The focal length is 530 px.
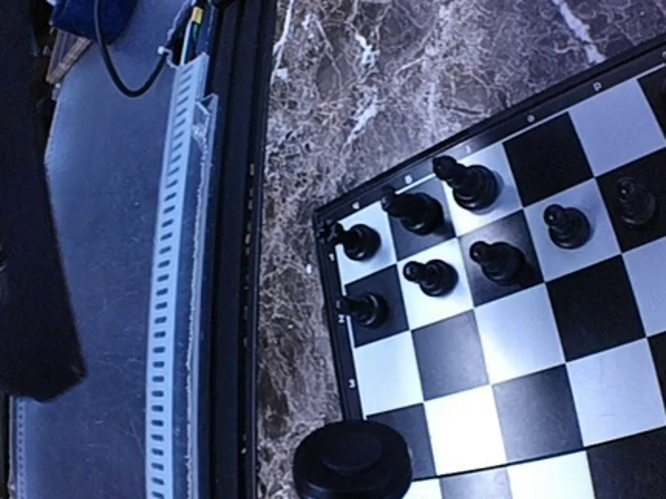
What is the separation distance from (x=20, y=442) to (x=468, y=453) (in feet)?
2.038

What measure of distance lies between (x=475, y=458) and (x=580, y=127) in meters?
0.137

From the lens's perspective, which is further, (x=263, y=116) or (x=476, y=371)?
(x=263, y=116)

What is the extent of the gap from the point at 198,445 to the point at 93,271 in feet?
0.787

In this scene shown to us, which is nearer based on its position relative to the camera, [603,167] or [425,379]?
[603,167]

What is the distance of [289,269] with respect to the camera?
0.305 meters

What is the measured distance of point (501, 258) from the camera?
0.633ft

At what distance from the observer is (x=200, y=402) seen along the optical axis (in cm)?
33.5

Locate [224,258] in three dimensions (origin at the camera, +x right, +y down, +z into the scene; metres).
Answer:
(-0.072, 0.006, 0.348)

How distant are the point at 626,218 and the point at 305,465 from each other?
146 millimetres

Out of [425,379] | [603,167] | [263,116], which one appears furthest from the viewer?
[263,116]

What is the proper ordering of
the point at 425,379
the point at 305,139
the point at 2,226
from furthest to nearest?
the point at 305,139 → the point at 425,379 → the point at 2,226

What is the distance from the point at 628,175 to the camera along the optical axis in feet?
0.569

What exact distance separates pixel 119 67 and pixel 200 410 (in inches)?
16.80

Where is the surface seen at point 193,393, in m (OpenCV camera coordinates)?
(-0.094, 0.095, 0.338)

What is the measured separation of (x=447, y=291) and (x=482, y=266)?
0.025m

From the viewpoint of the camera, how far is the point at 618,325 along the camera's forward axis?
0.544 ft

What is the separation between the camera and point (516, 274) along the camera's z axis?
195 mm

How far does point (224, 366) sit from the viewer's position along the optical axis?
0.326 m

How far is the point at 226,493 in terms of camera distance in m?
0.304

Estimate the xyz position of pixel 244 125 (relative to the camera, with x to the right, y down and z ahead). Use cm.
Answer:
(-6.2, -8.7, 36.5)

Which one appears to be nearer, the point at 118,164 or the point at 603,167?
the point at 603,167

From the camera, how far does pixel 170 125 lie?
0.435 metres
